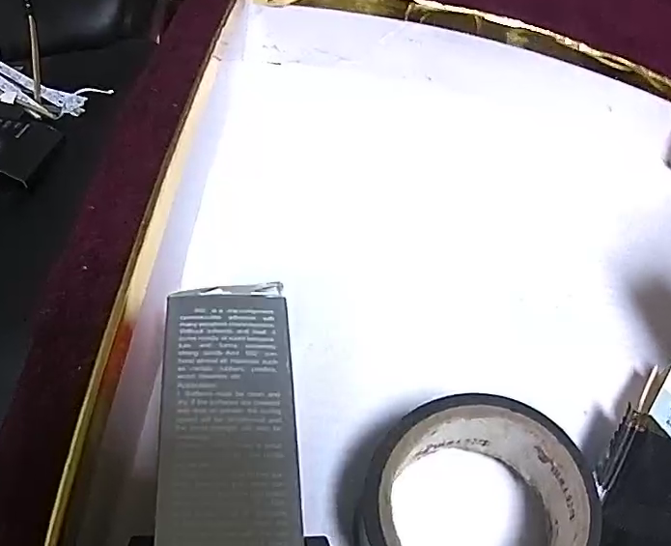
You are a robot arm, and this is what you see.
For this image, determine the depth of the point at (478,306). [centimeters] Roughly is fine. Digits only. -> 18
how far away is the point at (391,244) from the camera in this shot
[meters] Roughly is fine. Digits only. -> 0.19
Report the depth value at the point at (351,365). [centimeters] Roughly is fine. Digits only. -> 16
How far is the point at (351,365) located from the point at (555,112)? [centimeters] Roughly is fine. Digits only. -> 18
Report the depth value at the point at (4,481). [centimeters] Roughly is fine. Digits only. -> 13
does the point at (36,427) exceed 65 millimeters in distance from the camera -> yes
